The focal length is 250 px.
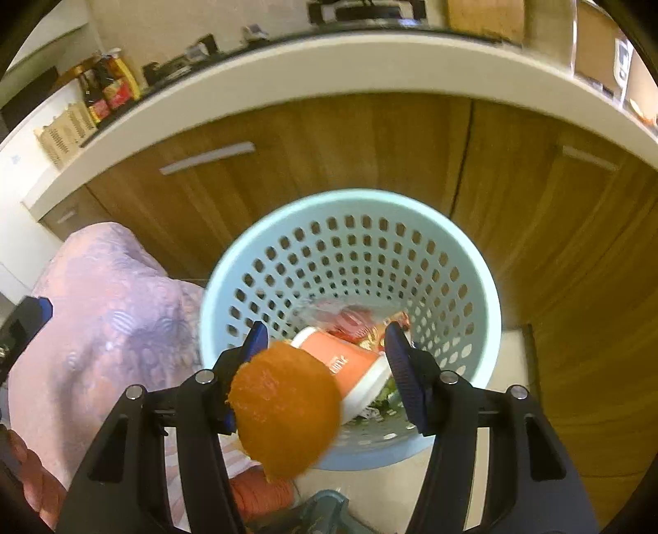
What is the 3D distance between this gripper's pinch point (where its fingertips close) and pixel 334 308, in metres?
0.249

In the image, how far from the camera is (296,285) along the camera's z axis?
35.1 centimetres

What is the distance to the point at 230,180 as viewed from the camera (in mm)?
297

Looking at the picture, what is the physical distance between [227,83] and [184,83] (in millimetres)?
58

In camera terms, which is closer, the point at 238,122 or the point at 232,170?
the point at 238,122

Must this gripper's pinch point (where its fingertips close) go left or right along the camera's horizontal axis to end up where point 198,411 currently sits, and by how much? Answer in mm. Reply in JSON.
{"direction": "left", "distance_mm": 38}

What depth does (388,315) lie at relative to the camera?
417mm

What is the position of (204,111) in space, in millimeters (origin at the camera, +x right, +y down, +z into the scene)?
(-123, -157, 198)

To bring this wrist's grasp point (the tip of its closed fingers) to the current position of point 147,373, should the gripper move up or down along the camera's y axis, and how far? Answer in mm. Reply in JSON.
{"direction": "down", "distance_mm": 62}

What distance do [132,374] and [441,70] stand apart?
0.372 metres

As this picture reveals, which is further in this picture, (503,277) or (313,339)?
(503,277)

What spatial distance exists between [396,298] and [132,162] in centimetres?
44.6

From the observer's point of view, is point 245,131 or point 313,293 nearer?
point 245,131

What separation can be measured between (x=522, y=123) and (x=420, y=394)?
0.935 ft

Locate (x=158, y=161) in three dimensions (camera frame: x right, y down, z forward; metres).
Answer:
(-0.225, -0.141, 0.262)

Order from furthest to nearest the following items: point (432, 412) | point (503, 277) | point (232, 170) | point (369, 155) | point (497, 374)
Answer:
point (497, 374) → point (503, 277) → point (232, 170) → point (369, 155) → point (432, 412)

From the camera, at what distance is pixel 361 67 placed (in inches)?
6.32

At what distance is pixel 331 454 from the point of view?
142 mm

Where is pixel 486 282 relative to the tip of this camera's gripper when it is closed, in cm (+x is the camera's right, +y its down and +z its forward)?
(13.8, -2.3, 6.1)

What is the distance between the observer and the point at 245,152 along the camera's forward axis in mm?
259

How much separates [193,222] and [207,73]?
25.5 centimetres

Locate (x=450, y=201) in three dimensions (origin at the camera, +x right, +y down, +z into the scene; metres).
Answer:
(0.160, -0.085, 0.295)

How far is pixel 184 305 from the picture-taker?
269 mm

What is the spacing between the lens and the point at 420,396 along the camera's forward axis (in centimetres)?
7.1

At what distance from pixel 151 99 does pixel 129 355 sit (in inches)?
11.59

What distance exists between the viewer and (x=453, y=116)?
0.197 m

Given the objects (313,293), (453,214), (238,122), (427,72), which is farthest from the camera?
(313,293)
